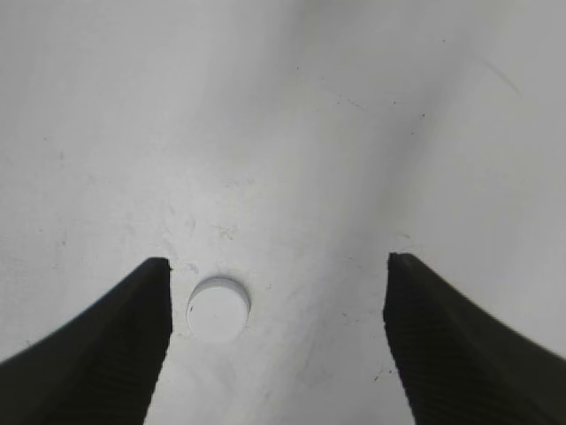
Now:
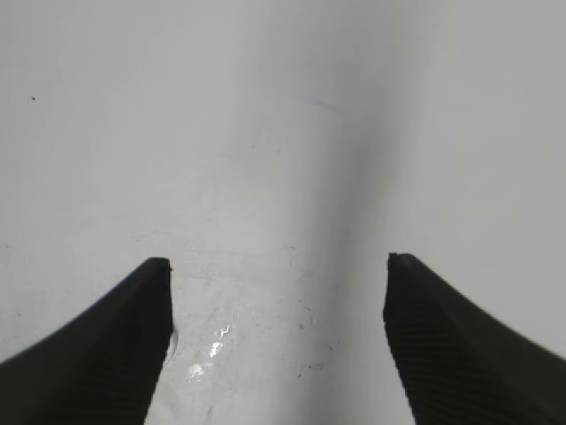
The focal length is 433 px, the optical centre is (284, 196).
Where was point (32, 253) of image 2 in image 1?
[90, 172]
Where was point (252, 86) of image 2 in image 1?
[418, 22]
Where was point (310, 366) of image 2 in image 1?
[388, 367]
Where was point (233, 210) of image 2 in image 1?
[349, 175]
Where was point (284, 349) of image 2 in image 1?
[364, 344]
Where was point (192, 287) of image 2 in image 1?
[277, 254]
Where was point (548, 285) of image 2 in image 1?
out of view
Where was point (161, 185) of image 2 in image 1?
[269, 124]
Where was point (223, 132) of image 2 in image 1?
[364, 74]
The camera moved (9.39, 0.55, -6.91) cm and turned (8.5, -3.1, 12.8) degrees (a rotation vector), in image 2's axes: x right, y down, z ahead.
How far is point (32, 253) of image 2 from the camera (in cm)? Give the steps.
Same point in image 1: (90, 172)
Lens distortion: small
Without the rotation = (90, 172) rotated by (-8.5, 3.1, -12.8) degrees = (122, 276)
Disparity in x = 122 − 32 = 90 px
Pixels from centre = 122 − 284 = -162 px
Depth = (focal length × move right − pixels from centre × move ahead) / disparity = (433 × 9.39 − (-162) × (-6.91)) / 90 = (4065.87 − 1119.42) / 90 = 2946.45 / 90 = 32.7 cm
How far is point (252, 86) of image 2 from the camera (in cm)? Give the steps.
Same point in image 1: (418, 22)
Lens distortion: small
Without the rotation = (418, 22) rotated by (-8.5, 3.1, -12.8) degrees = (403, 64)
Disparity in x = 403 − 252 = 151 px
Pixels from centre = 403 − 284 = 119 px
Depth = (focal length × move right − pixels from centre × move ahead) / disparity = (433 × 9.39 − 119 × (-6.91)) / 151 = (4065.87 − (-822.29)) / 151 = 4888.16 / 151 = 32.4 cm
